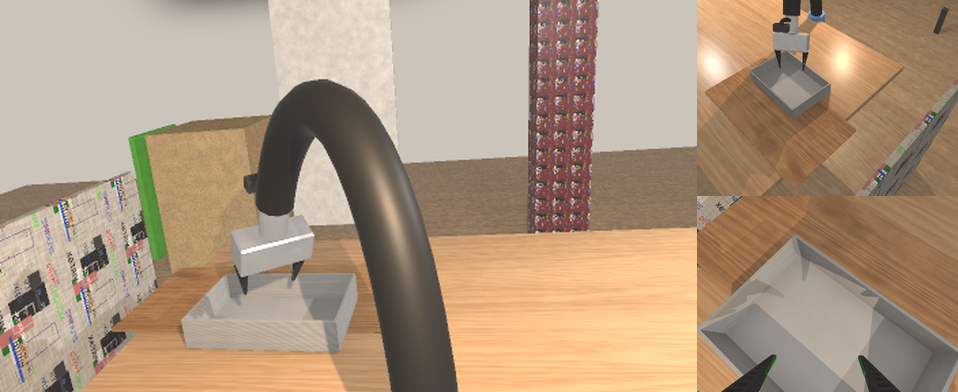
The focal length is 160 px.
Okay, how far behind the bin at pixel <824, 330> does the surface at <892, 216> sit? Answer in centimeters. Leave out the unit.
8.0
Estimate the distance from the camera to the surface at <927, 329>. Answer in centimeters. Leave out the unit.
20.2
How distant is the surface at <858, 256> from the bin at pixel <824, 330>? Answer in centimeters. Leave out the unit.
15.1
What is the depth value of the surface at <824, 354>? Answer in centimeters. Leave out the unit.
24.2
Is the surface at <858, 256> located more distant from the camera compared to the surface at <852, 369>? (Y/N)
Y
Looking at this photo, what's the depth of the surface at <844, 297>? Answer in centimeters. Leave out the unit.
27.2
